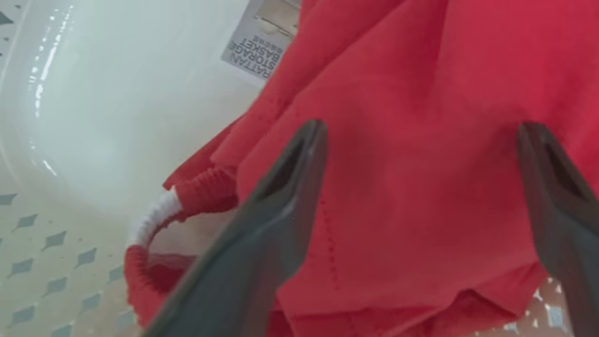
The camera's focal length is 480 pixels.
### Estimate depth: the surface at (175,28). Answer in centimeters. No need to be exact.
20

### Estimate depth: the surface at (134,27). Answer in centimeters. No need to be exact.
20

### Estimate depth: the surface at (118,255). Answer in centimeters. No need to be exact.
19

